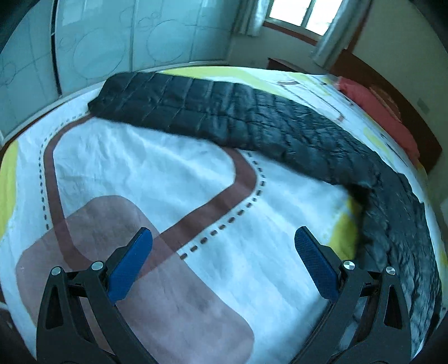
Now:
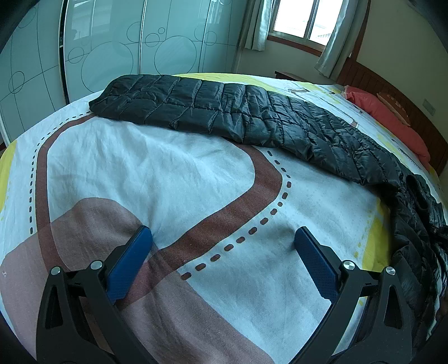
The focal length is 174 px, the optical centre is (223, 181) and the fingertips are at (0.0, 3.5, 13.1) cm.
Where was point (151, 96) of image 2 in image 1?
[145, 97]
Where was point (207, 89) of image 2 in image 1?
[196, 89]
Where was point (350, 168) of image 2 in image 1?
[323, 169]
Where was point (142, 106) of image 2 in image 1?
[137, 108]
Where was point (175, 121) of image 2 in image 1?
[168, 124]
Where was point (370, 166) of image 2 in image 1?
[342, 168]
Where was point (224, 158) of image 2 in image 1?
[210, 159]
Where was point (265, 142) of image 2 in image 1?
[245, 146]
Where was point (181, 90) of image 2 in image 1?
[173, 91]
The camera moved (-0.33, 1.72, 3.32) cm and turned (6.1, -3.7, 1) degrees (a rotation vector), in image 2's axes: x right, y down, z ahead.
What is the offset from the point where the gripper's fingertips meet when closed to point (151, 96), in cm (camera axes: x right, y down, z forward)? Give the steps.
Match in image 1: (145, 97)
Lens distortion: significant, but it mostly cancels in the depth
Without the rotation = (145, 97) rotated by (-6.1, 3.7, -1) degrees = (160, 122)
Shift in y = 122 - 96 = 26 px
Pixels from centre = 122 - 181 = -59 px
Depth = (focal length * move down - pixels from centre * move ahead) / shift = (174 * 1.72 - (-59) * 3.32) / 26 = (299.28 - (-195.88)) / 26 = 495.16 / 26 = 19.0 cm
Right of the camera: about -9.3 cm
Down from the camera: about -10.9 cm
Offset = (right, down, depth) - fingertips = (-9.3, -10.9, 19.0) - (0.0, 3.5, 13.1) = (-9.3, -14.4, 5.9) cm
If I closed now, would that point be between the fingertips? no
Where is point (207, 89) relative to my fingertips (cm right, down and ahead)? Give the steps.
Match in image 1: (196, 89)
Lens distortion: significant, but it mostly cancels in the depth
Without the rotation = (196, 89) rotated by (-6.1, 3.7, -1) degrees = (207, 112)
Shift in y = 112 - 89 = 23 px
Pixels from centre = 112 - 181 = -69 px
Depth = (focal length * move down - pixels from centre * move ahead) / shift = (174 * 1.72 - (-69) * 3.32) / 23 = (299.28 - (-229.08)) / 23 = 528.36 / 23 = 23.0 cm
Right of the camera: about -2.4 cm
Down from the camera: about -13.6 cm
Offset = (right, down, depth) - fingertips = (-2.4, -13.6, 23.0) - (0.0, 3.5, 13.1) = (-2.4, -17.1, 9.9) cm
If I closed now, would that point be between the fingertips? no
